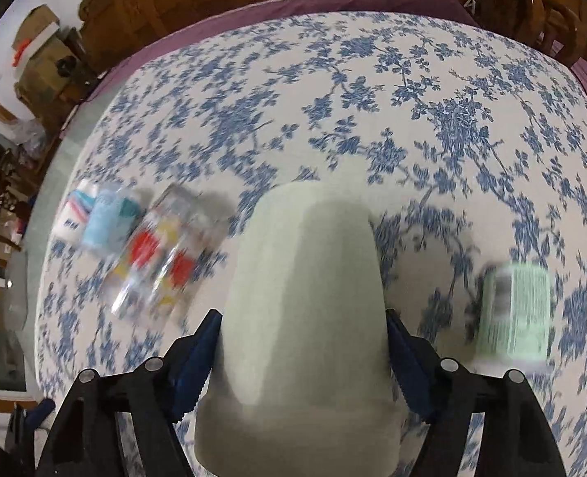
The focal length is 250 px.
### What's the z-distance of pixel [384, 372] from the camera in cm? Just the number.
9.1

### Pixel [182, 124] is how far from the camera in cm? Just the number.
28.5

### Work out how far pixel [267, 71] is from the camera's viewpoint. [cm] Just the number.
27.5

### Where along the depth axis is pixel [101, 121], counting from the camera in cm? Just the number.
41.3

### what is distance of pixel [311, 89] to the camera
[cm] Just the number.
24.1

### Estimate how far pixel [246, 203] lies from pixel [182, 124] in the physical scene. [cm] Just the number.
17.5

